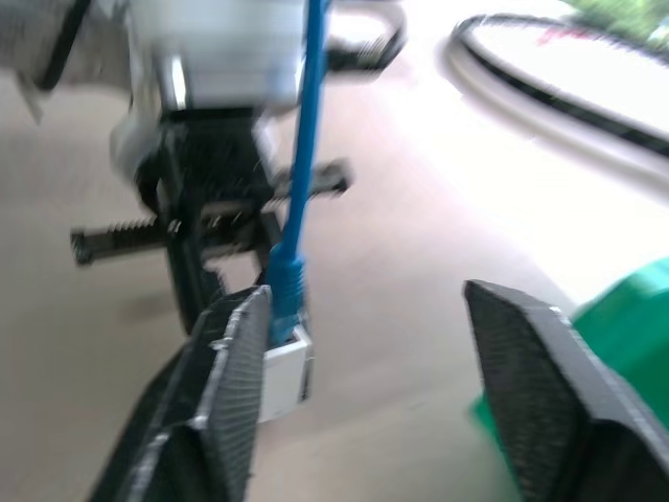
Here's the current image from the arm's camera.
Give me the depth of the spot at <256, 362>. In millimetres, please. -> ~85 millimetres
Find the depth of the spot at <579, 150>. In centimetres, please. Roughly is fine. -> ~44 centimetres
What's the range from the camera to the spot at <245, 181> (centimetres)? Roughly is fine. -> ~14 centimetres
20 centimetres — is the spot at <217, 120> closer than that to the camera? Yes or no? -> yes
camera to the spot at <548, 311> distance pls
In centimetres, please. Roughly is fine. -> ~8 centimetres
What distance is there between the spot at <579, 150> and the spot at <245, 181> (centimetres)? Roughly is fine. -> ~43 centimetres
